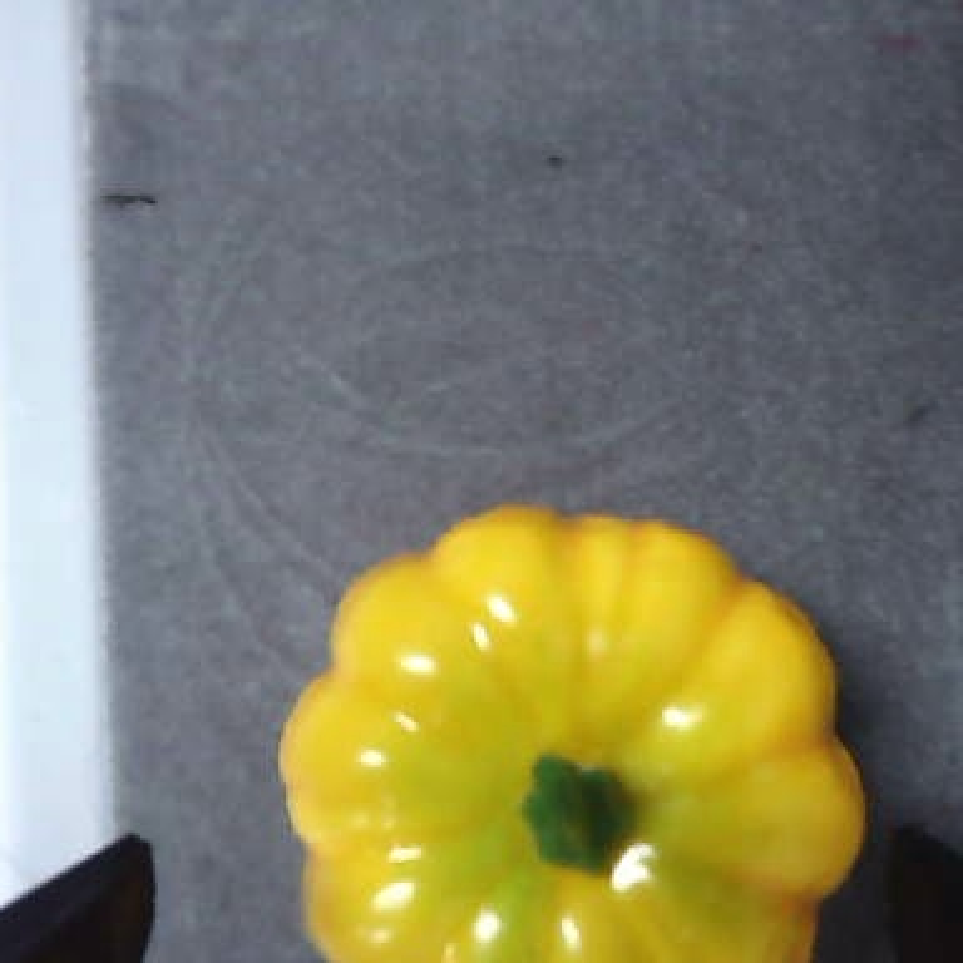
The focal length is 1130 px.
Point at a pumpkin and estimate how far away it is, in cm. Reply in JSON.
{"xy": [575, 803], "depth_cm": 13.7}
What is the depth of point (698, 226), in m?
0.201
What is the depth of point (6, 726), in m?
0.194
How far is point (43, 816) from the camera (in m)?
0.193
